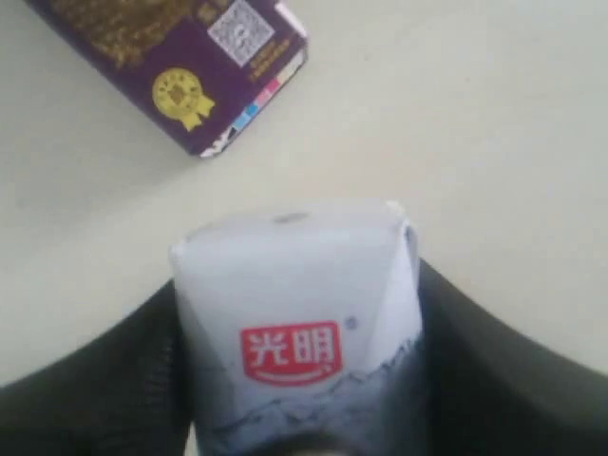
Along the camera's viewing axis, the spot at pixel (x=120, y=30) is 5.5 inches out.
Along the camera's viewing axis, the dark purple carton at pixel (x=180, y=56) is 5.5 inches out.
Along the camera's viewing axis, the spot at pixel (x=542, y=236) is 7.2 inches out.
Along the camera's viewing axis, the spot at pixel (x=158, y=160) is 7.0 inches out.
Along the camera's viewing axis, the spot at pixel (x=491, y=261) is 7.3 inches out.
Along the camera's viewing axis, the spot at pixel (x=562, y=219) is 7.2 inches out.
